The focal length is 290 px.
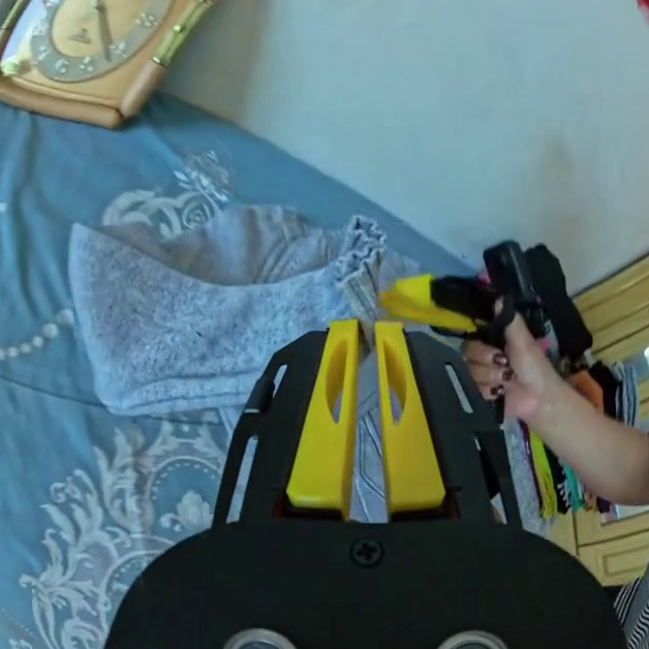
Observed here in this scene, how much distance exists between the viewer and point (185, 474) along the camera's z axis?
0.898 ft

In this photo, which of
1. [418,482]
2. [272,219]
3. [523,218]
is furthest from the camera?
[523,218]

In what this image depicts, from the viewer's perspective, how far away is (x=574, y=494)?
592 millimetres

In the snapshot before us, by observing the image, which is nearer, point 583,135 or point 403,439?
point 403,439

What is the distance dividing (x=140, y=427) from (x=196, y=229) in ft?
0.954

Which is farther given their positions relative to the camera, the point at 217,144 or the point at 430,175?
the point at 430,175

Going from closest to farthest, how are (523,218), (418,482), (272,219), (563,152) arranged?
(418,482) → (272,219) → (563,152) → (523,218)

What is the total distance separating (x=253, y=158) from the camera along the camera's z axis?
57.6 centimetres

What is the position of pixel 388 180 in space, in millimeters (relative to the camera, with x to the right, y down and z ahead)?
(177, -428, 783)

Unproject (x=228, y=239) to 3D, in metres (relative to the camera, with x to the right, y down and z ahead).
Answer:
(-0.143, -0.125, 0.411)

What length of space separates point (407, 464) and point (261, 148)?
2.387ft

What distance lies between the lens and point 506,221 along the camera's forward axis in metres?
0.948

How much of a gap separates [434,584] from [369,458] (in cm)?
40.1

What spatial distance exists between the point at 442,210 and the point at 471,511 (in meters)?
1.015

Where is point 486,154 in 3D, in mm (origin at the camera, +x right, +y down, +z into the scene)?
(466, -518, 692)

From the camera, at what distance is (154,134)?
0.426 m

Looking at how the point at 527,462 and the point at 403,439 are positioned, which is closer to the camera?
the point at 403,439

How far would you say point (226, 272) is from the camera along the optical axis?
395 millimetres

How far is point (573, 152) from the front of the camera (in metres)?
0.636

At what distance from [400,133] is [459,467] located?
81.2cm

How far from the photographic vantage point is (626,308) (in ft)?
3.930

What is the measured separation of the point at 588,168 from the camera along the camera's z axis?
0.681 m

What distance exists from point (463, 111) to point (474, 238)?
1.813ft
